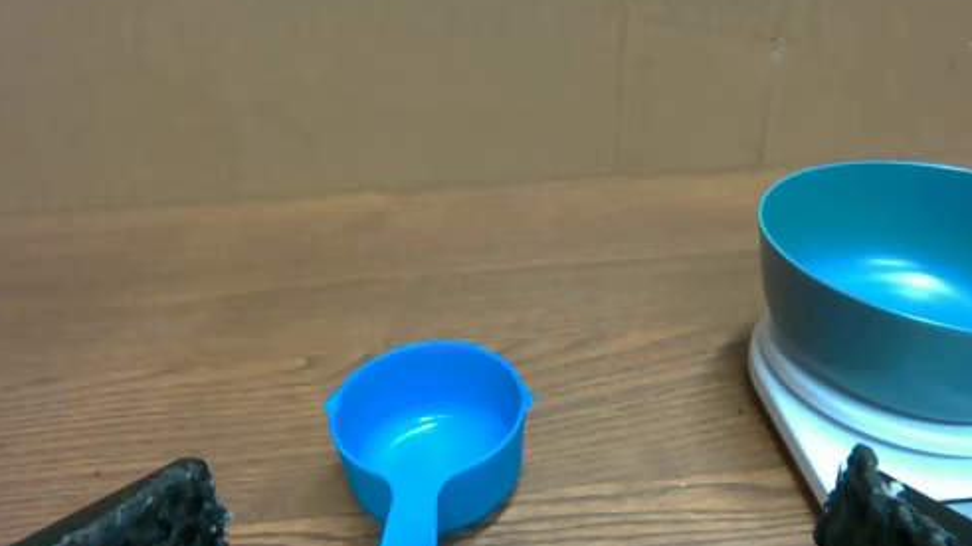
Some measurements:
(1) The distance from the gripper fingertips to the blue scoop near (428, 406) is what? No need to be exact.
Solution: ~0.24m
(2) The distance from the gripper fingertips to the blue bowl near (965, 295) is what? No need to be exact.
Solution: ~0.35m
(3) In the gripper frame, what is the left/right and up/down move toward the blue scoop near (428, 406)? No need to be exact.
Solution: left by 0.05m, down by 0.14m
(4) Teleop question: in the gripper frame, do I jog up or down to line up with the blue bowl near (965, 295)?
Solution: down
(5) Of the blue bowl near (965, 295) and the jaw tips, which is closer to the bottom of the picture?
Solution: the jaw tips
